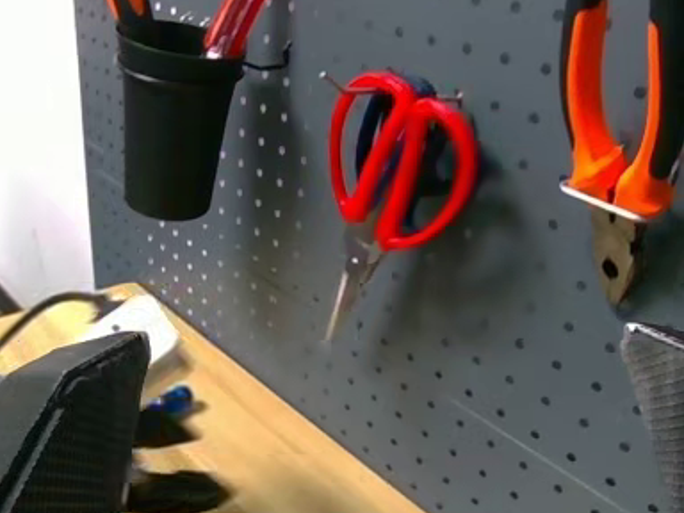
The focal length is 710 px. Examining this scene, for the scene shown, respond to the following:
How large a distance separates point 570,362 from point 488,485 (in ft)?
0.374

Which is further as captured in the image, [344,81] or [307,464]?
[307,464]

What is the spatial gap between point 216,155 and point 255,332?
0.175 m

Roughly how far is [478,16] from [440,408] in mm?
232

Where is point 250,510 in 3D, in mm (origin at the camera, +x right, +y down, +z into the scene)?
(-63, 172, 462)

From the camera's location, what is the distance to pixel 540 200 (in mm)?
346

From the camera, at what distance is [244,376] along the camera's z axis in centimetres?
59.3

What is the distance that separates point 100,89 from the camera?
2.213ft

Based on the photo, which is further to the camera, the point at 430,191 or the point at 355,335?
the point at 355,335

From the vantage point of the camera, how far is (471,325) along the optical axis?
1.328 feet

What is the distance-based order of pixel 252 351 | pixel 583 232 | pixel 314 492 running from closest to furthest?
pixel 583 232 → pixel 314 492 → pixel 252 351

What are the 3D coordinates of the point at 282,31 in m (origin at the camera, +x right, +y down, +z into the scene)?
(-0.039, -0.144, 0.459)

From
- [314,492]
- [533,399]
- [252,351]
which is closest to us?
[533,399]

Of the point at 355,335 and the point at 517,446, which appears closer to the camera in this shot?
the point at 517,446

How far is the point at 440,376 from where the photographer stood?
43.9cm

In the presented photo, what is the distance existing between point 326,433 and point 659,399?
46.1 cm

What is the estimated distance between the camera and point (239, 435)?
0.526 m

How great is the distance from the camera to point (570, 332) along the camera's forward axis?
0.353 meters

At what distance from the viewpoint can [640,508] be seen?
0.356 meters

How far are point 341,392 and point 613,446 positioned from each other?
21.5 cm

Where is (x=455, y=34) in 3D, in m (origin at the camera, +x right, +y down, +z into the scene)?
(0.058, -0.113, 0.370)

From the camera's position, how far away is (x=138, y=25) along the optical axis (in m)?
0.412

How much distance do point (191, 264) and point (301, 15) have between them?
274 millimetres
